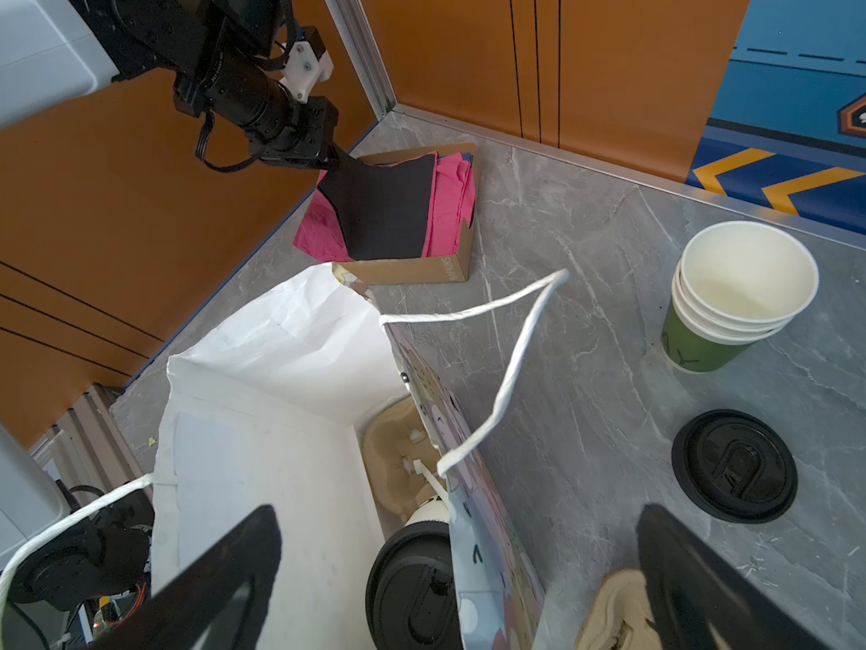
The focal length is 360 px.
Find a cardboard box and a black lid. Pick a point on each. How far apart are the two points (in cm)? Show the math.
Cardboard box: pixel (421, 269), depth ≈ 50.0 cm
Black lid: pixel (731, 459), depth ≈ 31.9 cm
Offset in the image plane ≈ 34.0 cm
Depth offset = 50.0 − 31.9 = 18.1 cm
Straight-line distance = √(offset in the image plane² + depth offset²) = √(34.0² + 18.1²) = 38.5 cm
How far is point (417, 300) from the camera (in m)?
0.520
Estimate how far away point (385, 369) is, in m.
0.340
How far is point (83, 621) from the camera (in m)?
0.398
